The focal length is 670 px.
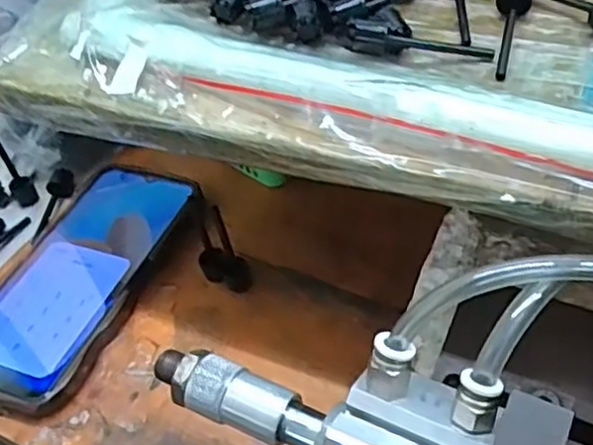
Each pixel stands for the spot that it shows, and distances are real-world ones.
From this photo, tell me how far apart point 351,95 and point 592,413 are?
0.158 metres

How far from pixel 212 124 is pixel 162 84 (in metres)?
0.033

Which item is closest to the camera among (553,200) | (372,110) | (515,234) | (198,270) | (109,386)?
(553,200)

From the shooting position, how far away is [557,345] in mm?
281

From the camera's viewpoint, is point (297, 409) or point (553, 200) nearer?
point (553, 200)

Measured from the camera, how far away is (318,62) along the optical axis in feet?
0.881

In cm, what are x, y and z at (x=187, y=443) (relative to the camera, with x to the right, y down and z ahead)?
(-5.2, 10.6, 33.2)

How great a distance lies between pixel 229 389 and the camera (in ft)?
0.872

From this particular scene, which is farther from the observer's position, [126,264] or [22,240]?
[22,240]

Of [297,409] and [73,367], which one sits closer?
[297,409]

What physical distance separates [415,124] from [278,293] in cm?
17.0

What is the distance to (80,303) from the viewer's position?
1.268ft

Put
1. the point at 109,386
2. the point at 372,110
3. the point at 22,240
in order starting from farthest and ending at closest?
the point at 22,240
the point at 109,386
the point at 372,110

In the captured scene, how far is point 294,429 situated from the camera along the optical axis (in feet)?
0.843

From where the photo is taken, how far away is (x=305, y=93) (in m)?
0.266

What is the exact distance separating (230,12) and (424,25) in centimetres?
8.9

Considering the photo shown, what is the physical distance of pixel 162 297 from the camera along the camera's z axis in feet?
1.280

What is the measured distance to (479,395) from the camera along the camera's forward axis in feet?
0.709

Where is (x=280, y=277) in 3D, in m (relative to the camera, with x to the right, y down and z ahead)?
(-0.009, 0.031, 0.392)

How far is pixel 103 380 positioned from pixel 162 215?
10.6cm

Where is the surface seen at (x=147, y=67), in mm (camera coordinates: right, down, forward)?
(-65, -68, 299)

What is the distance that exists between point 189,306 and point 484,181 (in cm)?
20.8

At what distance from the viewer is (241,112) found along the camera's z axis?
0.278 m
